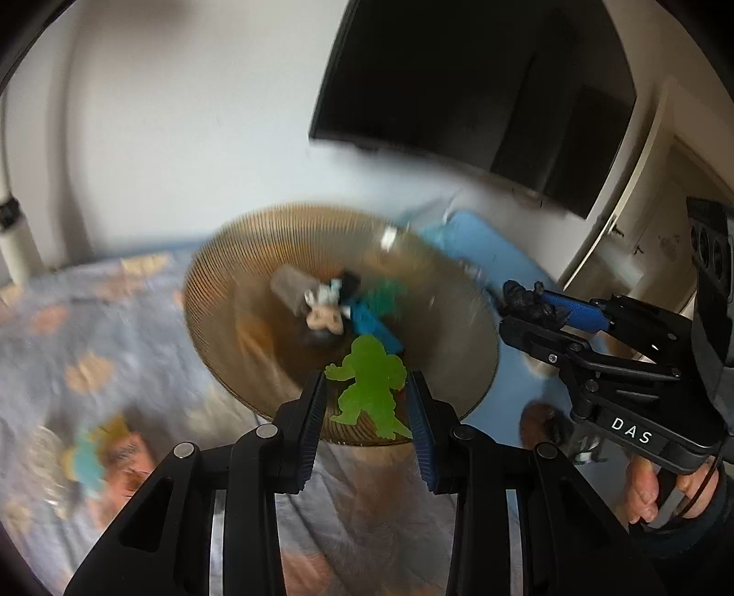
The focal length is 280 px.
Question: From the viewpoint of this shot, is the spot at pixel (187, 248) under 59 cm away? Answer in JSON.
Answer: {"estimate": true}

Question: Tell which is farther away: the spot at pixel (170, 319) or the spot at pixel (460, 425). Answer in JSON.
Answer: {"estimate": "spot at pixel (170, 319)"}

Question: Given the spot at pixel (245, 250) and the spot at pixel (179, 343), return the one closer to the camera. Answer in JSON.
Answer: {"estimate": "spot at pixel (179, 343)"}

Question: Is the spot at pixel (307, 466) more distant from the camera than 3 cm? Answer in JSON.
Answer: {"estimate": true}

